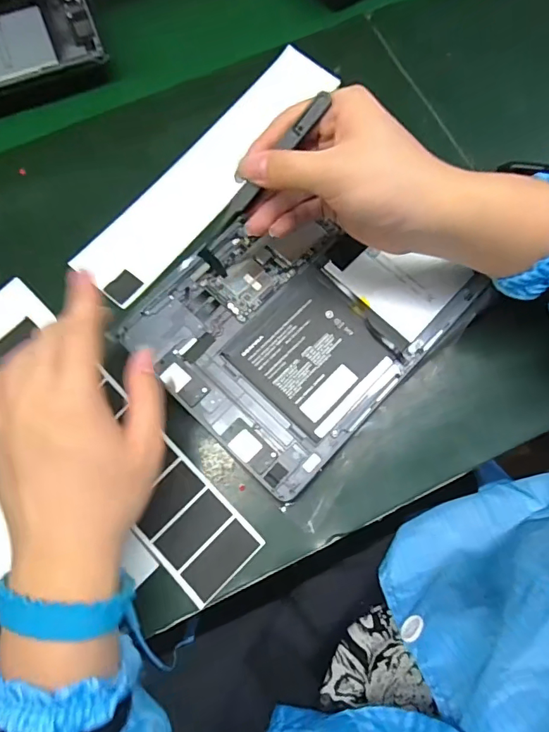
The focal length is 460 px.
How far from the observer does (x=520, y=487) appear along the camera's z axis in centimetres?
39.6

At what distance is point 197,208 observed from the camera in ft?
1.23

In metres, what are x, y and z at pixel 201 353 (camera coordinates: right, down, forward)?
(-0.051, -0.008, 0.324)

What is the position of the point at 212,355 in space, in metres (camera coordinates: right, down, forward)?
(-0.043, -0.007, 0.323)

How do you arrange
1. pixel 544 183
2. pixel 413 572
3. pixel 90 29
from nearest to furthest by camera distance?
pixel 544 183 < pixel 413 572 < pixel 90 29

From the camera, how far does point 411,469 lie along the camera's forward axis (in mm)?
314

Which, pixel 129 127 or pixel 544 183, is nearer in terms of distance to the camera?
pixel 544 183

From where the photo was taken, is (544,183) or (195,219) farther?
(195,219)

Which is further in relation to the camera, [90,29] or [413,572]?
[90,29]

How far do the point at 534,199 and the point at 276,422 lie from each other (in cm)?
20.1

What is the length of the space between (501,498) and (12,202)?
478 mm

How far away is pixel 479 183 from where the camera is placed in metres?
0.26

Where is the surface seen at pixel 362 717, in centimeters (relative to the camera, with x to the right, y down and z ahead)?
(5.7, 22.6, 28.7)

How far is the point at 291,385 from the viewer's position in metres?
0.31

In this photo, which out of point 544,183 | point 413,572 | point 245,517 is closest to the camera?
point 544,183

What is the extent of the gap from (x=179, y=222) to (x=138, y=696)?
12.85 inches

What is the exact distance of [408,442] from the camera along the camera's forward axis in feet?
1.05

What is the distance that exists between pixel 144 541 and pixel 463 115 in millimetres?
422

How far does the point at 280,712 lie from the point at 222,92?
20.11 inches

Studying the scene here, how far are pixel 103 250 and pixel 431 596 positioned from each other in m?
0.36

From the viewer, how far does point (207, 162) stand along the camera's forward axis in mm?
383

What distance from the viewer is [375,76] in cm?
41.2

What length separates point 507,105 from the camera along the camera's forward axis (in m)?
0.41
